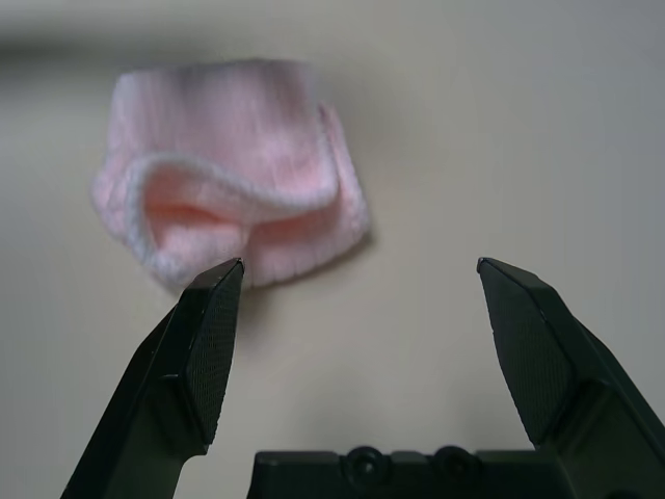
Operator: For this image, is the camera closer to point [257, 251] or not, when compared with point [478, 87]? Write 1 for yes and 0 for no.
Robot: 1
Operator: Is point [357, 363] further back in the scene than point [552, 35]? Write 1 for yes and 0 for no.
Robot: 0
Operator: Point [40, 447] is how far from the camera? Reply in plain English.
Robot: Maybe 0.230 meters.
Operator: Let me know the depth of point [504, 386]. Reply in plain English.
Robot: Roughly 0.239 meters from the viewpoint.
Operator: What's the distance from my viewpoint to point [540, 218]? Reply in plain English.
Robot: Estimated at 0.274 meters.
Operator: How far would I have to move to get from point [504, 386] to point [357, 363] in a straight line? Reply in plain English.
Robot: It comes to 0.087 meters.
